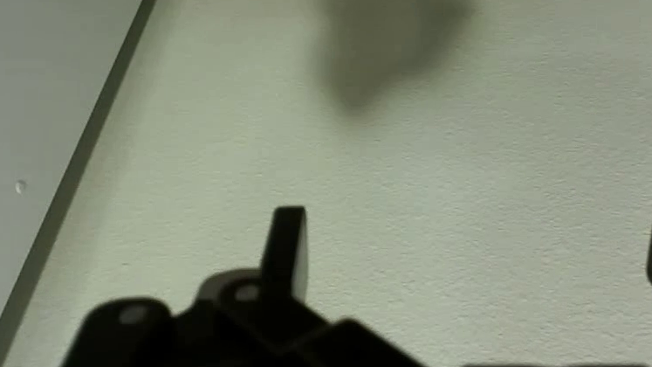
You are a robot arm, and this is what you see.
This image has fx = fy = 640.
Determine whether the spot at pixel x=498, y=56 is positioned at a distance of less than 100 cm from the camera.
Yes
